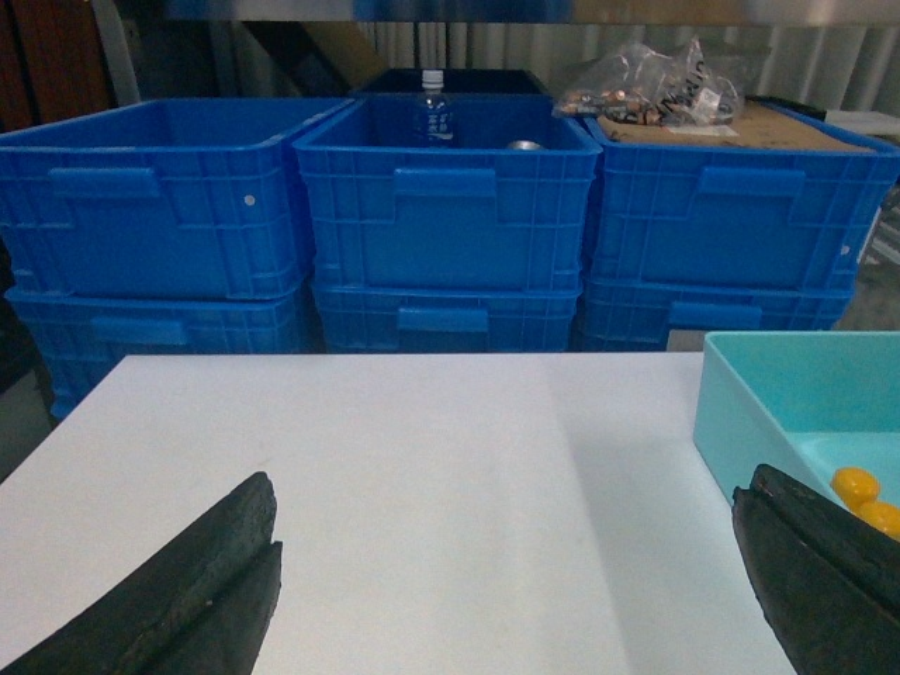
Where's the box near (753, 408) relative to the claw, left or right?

Right, I think.

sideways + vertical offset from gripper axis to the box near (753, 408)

It's 18.7 cm to the right and 15.7 cm down in the gripper's frame.

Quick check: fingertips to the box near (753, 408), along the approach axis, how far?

Roughly 23.2 cm.

